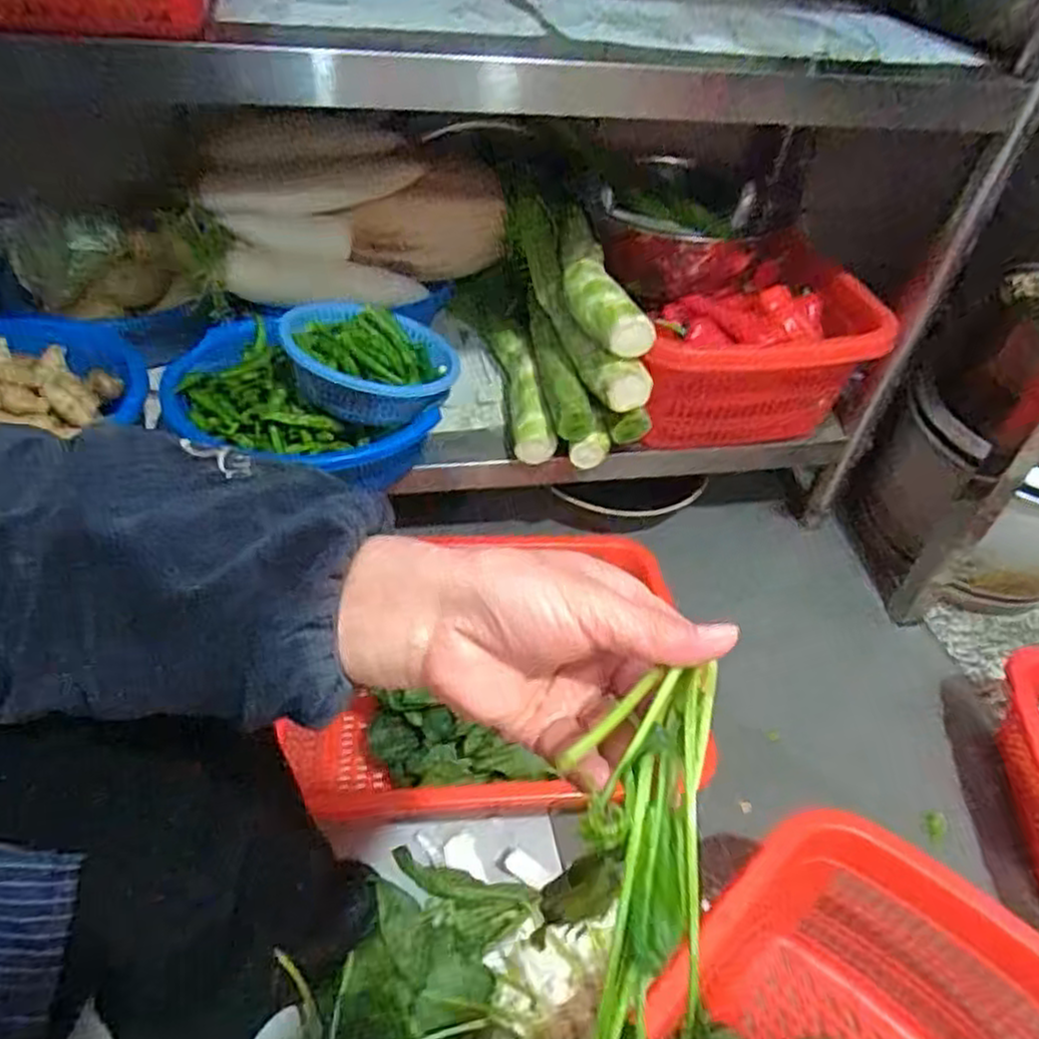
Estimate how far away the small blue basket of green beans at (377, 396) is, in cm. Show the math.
Edge pixels: (277, 328), (458, 376)
Physical span ≈ 21.3 cm
Apparent span = sqrt((458 - 277)^2 + (376 - 328)^2) = 187 px
Focal length ≈ 750 px
Distance = focal length * physical span / apparent span = 750 * 21.3 / 187 = 85.4 cm
